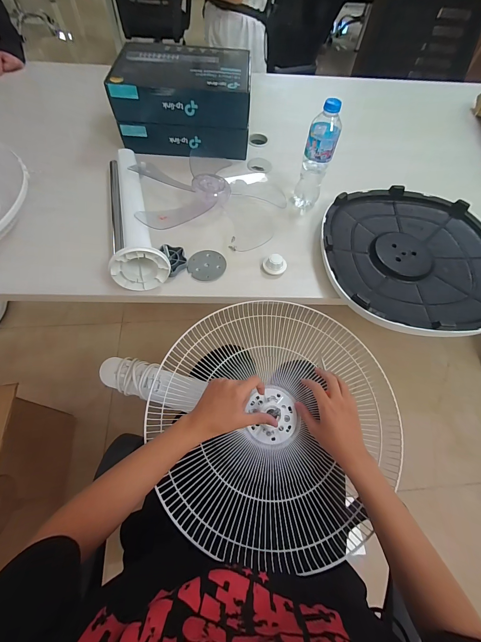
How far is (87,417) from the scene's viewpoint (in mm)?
1206

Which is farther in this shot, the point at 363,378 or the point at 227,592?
the point at 363,378

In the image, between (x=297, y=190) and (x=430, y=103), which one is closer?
(x=297, y=190)

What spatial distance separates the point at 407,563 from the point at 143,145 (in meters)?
1.018

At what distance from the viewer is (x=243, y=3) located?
0.956 metres

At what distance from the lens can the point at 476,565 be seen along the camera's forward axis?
0.980m

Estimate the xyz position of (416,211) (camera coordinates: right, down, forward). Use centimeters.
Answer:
(45.0, -28.1, 69.7)

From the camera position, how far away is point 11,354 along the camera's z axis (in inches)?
51.28

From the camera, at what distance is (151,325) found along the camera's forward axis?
4.418 ft

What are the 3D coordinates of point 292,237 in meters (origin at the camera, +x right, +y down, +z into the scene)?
(0.123, -0.196, 0.640)

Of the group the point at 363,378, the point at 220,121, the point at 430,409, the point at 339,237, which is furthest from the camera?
the point at 430,409

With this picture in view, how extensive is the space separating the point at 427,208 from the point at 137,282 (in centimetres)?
72.8

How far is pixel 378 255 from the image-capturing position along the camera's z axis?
0.607m

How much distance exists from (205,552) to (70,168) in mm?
944

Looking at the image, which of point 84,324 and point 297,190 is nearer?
point 297,190

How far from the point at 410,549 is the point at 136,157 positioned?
0.956 m

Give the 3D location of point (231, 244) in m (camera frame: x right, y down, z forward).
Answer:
(-0.020, -0.174, 0.622)

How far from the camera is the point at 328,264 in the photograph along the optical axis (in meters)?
0.569

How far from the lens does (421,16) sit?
1.652m

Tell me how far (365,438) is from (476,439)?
1.095m

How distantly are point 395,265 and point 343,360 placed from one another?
0.241m

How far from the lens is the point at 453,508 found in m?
1.065

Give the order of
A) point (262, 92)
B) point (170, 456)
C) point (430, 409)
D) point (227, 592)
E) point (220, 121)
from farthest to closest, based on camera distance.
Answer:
point (430, 409), point (262, 92), point (220, 121), point (170, 456), point (227, 592)
